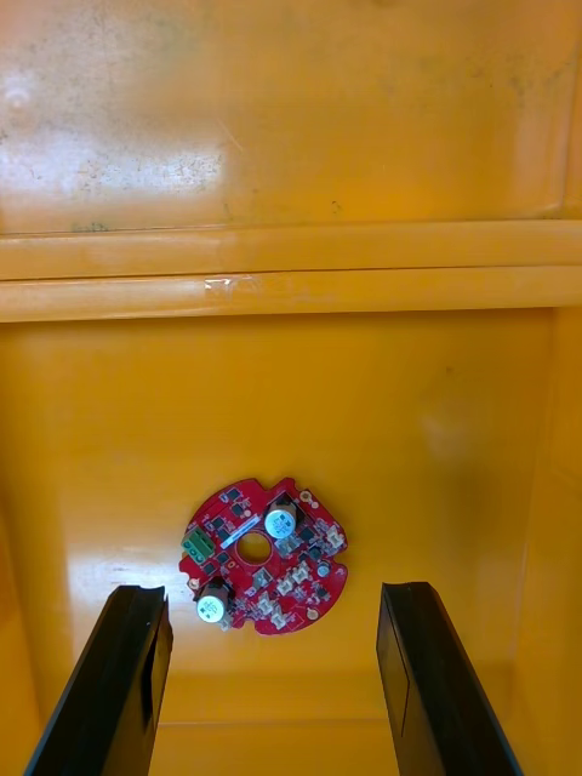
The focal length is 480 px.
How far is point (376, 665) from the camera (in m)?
0.29
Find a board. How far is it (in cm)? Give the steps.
Pixel: (263, 554)
Edge pixels: (208, 501), (323, 616)
Span in pixels = sqrt((323 - 208)**2 + (616 - 501)**2) = 163 px
Actual span ~ 9.1 cm
Distance from the camera = focal length * actual span / span in pixels = 480 * 9.1 / 163 = 26.8 cm
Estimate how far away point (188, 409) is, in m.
0.25
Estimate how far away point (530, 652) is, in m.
0.27
